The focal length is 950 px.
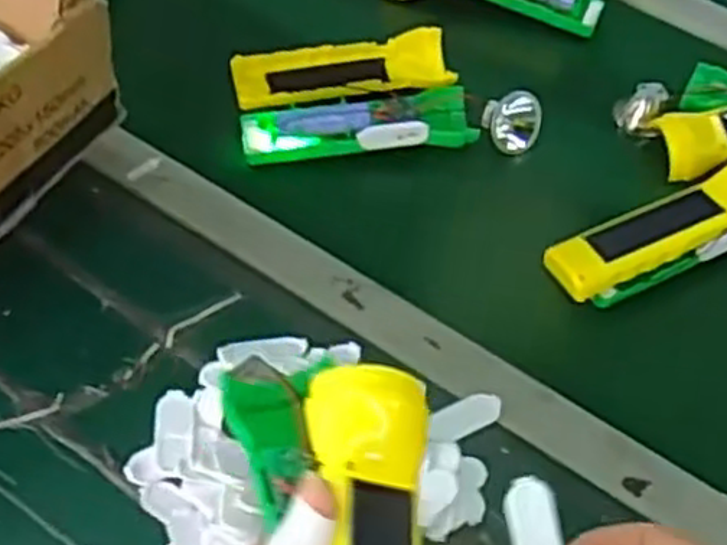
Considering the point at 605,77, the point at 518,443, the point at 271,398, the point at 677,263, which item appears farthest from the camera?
the point at 605,77

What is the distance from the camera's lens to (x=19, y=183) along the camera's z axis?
1.633 ft

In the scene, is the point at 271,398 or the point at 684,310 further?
the point at 684,310

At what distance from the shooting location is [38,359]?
21.75 inches

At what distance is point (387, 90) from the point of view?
73.4cm

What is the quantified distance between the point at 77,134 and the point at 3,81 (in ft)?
0.238

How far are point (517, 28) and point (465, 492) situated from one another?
1.548 ft

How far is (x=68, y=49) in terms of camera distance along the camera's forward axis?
1.599ft

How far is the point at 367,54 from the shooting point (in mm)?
753

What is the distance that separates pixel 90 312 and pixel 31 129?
13.2 centimetres

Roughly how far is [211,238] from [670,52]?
0.438 metres

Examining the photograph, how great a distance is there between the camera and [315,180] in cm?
69.1

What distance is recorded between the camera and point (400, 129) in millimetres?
678

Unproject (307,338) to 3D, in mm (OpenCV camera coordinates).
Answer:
(-33, 39, 565)

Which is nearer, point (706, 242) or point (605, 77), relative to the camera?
point (706, 242)

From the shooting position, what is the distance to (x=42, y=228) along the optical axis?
604 mm

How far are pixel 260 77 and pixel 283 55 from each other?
0.97 inches

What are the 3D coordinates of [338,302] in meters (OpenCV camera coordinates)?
(-0.016, 0.019, 0.592)

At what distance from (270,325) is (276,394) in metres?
0.177

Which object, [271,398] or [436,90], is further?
[436,90]

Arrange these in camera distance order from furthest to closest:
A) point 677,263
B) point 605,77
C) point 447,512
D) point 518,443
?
1. point 605,77
2. point 677,263
3. point 518,443
4. point 447,512

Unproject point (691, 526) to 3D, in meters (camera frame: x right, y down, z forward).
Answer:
(0.180, 0.140, 0.511)

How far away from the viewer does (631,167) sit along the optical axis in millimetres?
742
